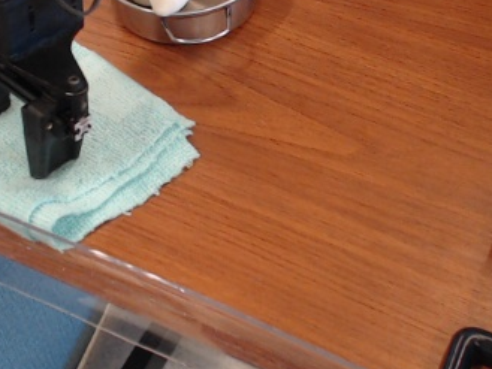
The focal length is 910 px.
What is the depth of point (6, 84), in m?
0.43
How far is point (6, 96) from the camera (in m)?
0.48
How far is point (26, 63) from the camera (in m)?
0.41
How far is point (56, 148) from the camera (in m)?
0.44
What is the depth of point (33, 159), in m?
0.43
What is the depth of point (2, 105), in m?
0.48
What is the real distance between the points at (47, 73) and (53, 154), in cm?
5.3
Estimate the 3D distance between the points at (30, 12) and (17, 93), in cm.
4.5
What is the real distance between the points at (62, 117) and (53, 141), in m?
0.01
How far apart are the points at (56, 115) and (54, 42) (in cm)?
3.5
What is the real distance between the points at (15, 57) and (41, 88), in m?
0.02
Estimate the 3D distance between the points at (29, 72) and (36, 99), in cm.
1.4
